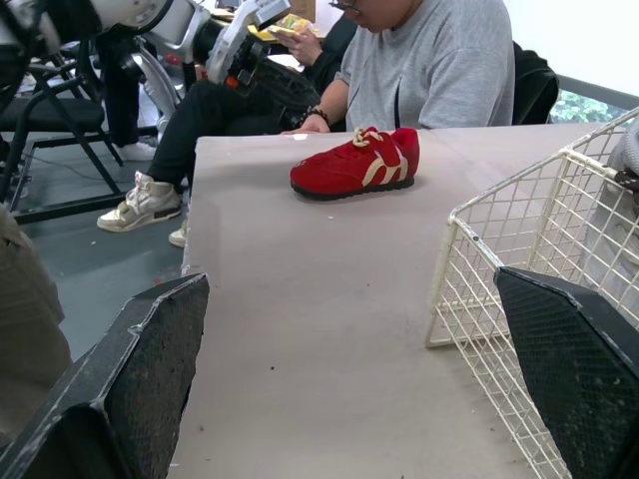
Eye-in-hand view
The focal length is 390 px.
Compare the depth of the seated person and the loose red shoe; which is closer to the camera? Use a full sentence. Measured from the camera, the closer of the seated person and the loose red shoe is the loose red shoe.
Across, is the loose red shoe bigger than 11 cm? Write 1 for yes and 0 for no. 0
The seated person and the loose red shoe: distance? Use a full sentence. A straight line from the seated person to the loose red shoe would be 50.1 cm long.
